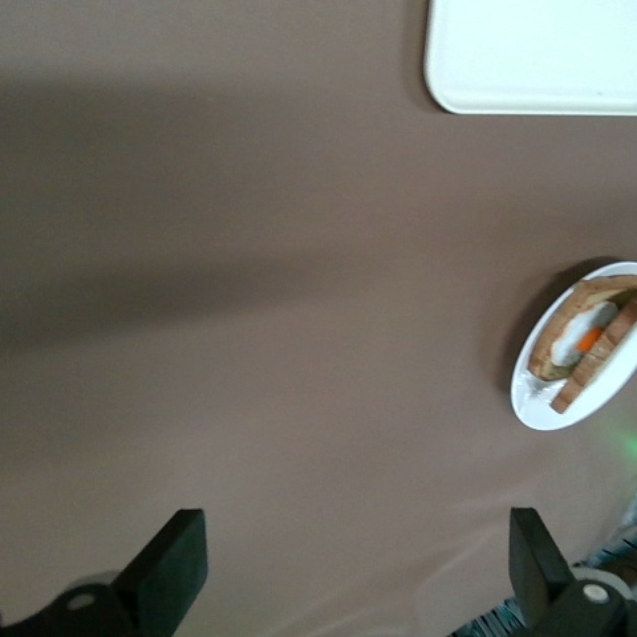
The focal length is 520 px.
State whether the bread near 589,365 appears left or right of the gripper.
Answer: right
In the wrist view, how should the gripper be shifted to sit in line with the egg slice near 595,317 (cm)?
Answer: right 22.0 centimeters and up 3.7 centimeters
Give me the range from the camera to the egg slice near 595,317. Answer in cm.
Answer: 53.0 centimeters
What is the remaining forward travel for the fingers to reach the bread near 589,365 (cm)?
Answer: 35.5 centimeters
